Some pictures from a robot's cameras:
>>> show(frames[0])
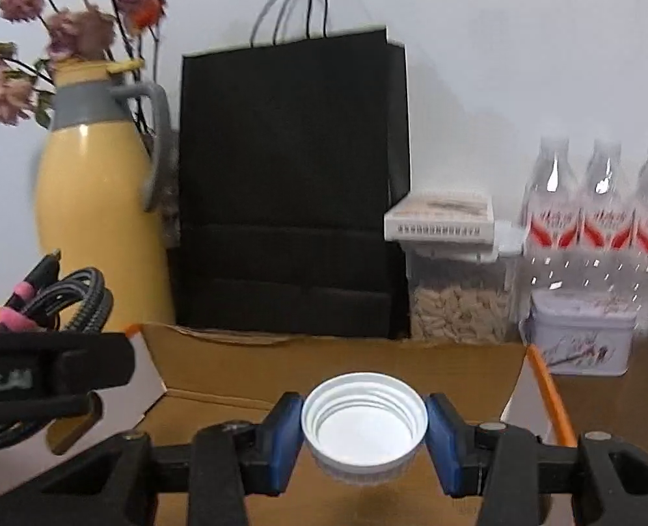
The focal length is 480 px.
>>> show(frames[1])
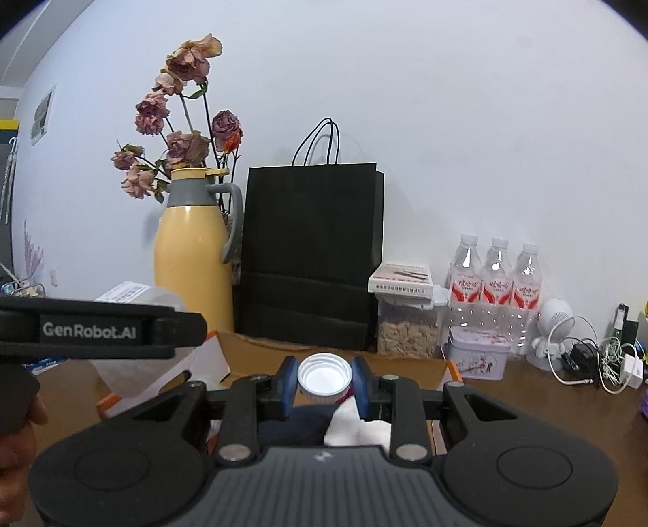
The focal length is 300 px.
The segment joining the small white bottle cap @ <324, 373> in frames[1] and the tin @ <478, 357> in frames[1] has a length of 39.4 cm.
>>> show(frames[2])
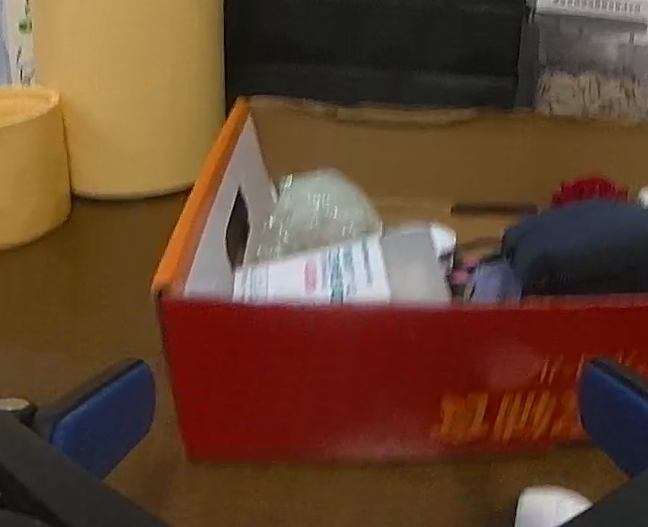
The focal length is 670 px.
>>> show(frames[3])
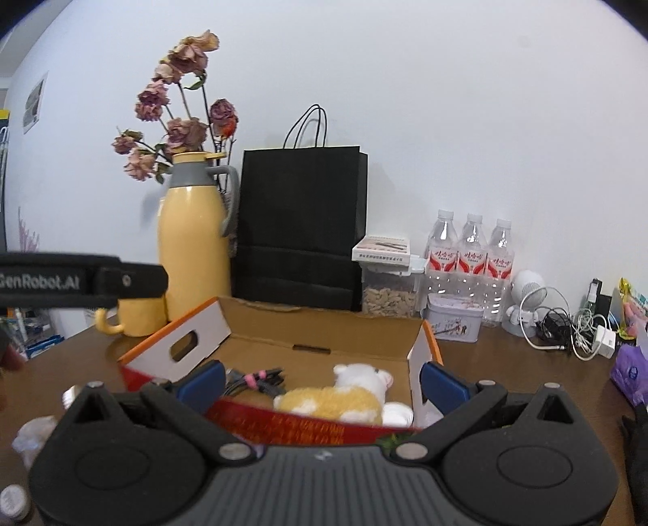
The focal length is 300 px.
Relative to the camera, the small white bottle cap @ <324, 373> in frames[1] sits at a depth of 13.2 cm.
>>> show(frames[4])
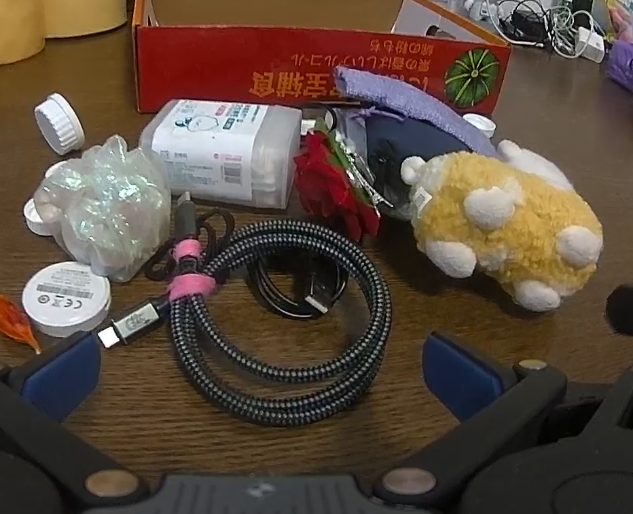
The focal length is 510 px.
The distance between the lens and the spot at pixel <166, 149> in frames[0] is 43.3 cm.
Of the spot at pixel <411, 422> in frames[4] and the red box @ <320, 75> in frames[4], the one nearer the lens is the spot at pixel <411, 422> in frames[4].
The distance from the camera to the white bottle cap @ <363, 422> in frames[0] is 12.7 cm.
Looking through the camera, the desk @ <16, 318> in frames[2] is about 30.8 cm away.
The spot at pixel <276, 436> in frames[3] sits 23.5 cm from the camera.
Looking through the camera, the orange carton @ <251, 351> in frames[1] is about 40.6 cm away.
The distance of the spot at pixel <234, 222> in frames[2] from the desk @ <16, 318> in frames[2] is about 12.3 cm.
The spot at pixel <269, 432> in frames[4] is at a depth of 18.1 cm.
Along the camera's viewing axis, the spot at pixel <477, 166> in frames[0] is 53.5 cm out.
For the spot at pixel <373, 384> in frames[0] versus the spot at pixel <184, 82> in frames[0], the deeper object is the spot at pixel <184, 82> in frames[0].
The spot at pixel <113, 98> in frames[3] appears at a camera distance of 72.7 cm.
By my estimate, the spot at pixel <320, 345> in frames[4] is 21.6 cm from the camera.
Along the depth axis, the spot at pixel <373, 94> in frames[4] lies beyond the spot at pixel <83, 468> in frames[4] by 23.1 cm.
